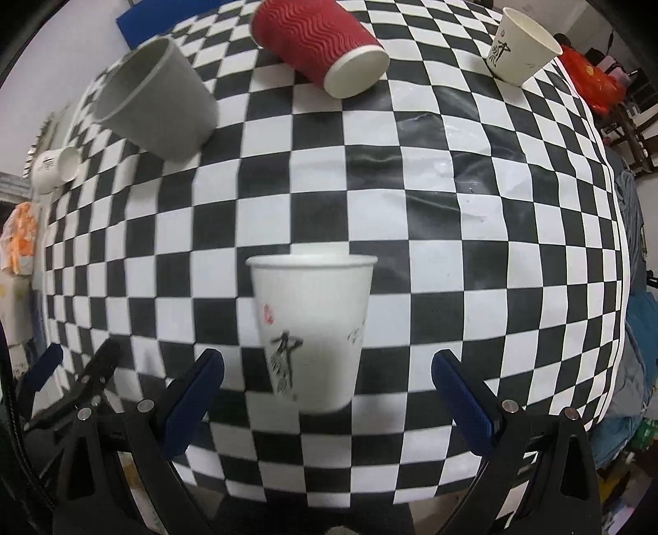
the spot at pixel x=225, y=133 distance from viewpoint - 0.184 m
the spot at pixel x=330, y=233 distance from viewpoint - 0.180 m
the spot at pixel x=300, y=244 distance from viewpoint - 0.181 m
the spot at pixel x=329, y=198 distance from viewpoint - 0.179 m
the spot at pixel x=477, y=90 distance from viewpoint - 0.168 m
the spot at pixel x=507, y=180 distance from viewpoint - 0.169 m
